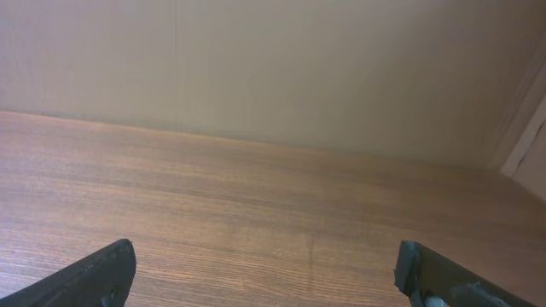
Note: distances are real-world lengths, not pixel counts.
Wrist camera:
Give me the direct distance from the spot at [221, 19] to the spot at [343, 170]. Roughly 39.2 centimetres.
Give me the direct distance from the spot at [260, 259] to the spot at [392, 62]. Roughly 47.9 centimetres.
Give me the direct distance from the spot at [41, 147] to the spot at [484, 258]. Roughly 74.9 centimetres.
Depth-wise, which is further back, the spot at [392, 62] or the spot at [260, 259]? The spot at [392, 62].
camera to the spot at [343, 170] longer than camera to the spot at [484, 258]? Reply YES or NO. YES.
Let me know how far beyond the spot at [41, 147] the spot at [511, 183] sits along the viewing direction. Roughly 9.5 centimetres.
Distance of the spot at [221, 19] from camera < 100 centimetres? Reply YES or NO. YES.
